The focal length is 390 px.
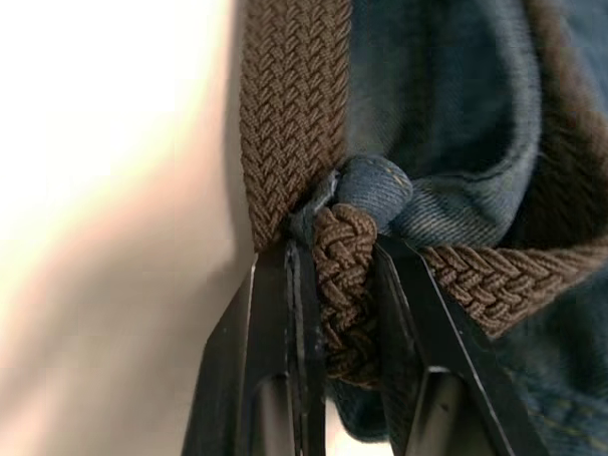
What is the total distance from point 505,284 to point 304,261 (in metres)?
0.043

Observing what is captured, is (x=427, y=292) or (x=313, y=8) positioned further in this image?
(x=313, y=8)

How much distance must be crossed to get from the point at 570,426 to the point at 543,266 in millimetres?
39

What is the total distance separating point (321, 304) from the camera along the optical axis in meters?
0.080

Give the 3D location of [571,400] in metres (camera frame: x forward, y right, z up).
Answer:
(0.092, 0.063, -0.041)

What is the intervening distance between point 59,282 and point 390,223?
81 mm

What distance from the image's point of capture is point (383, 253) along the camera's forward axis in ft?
0.256

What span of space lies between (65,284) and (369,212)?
0.244ft

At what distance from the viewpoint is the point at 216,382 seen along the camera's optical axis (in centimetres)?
6.1

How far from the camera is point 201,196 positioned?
0.337 ft

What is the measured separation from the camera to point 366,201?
0.093 m

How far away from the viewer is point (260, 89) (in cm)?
10.4

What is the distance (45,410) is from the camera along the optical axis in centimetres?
8.7

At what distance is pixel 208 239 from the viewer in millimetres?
102

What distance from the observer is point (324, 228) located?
0.084 metres

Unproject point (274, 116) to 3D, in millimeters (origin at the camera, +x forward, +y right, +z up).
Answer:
(101, -8, 29)

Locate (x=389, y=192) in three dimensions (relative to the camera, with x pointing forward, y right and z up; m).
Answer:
(0.095, 0.021, 0.009)

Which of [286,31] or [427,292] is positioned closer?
[427,292]

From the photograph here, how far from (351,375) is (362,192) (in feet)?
0.134
